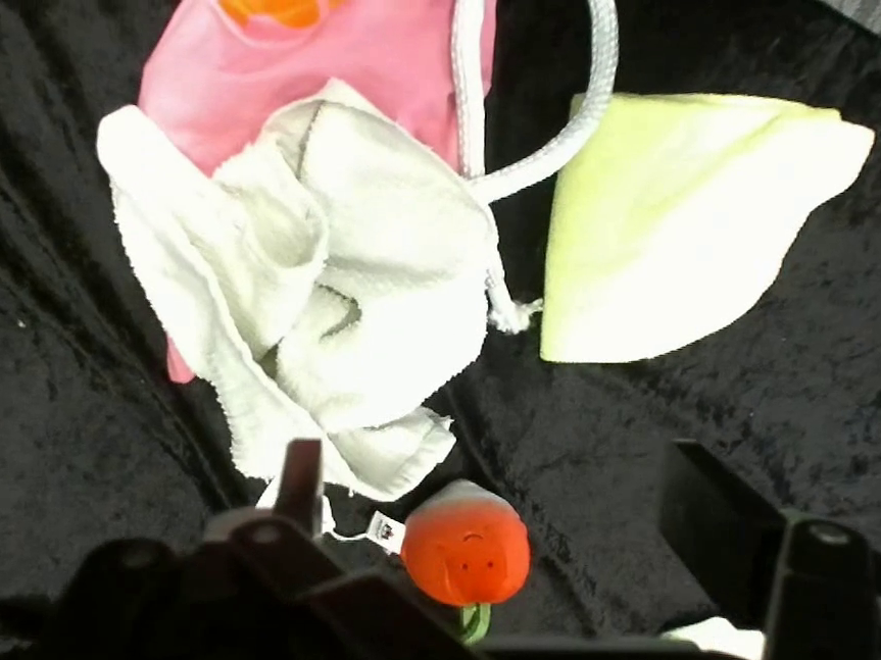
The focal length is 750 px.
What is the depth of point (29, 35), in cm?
37.4
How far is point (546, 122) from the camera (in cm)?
43.4
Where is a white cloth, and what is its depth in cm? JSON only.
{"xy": [309, 256], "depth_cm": 35.4}
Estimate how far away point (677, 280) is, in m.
0.456
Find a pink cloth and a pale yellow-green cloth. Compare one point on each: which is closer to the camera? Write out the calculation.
Pink cloth: pixel (224, 78), depth: about 35.0 cm
Pale yellow-green cloth: pixel (700, 176), depth: about 43.9 cm
Depths: 35.0 < 43.9
Closer: pink cloth
